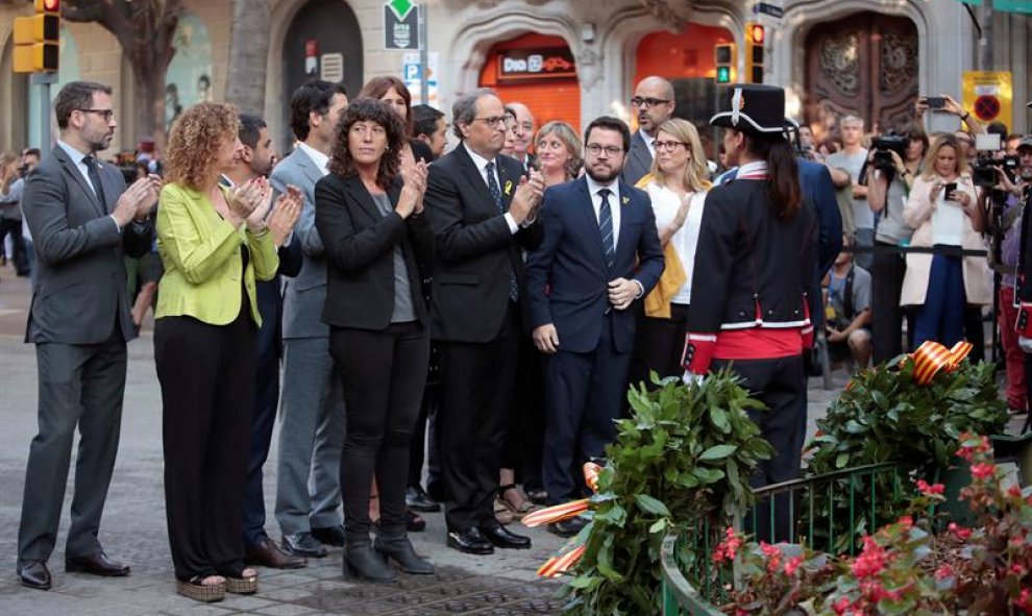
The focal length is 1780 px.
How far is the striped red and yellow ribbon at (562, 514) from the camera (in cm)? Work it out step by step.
Opposite edges: (599, 464), (538, 576)
Actual span ≈ 42.2 cm
Span in pixels = √((599 - 538)² + (576 - 464)²) = 128 px
Depth = focal length × actual span / span in pixels = 1780 × 42.2 / 128 = 586.8 cm
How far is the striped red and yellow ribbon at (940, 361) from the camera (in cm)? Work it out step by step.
Opposite edges: (912, 375), (971, 344)
Actual span ≈ 25.5 cm
Span in pixels = √((971 - 912)² + (375 - 344)²) = 67 px
Depth = focal length × actual span / span in pixels = 1780 × 25.5 / 67 = 677.5 cm
